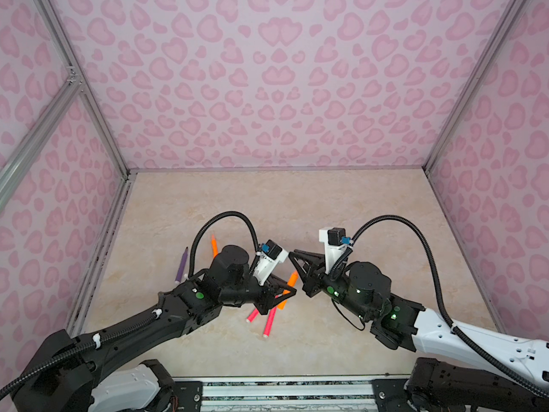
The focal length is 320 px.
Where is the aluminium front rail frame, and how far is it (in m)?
(296, 407), 0.739 m
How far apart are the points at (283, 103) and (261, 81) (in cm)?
10.4
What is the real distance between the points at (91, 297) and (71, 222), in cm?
22.8
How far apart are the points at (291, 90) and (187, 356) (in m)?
0.83
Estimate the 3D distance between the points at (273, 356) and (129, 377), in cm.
36.6
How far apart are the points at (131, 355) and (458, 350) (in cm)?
51.3
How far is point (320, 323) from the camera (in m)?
0.86
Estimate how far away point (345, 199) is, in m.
1.14
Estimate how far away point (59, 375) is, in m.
0.46
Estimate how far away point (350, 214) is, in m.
1.10
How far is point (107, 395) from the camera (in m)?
0.51
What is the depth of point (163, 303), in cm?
55.4
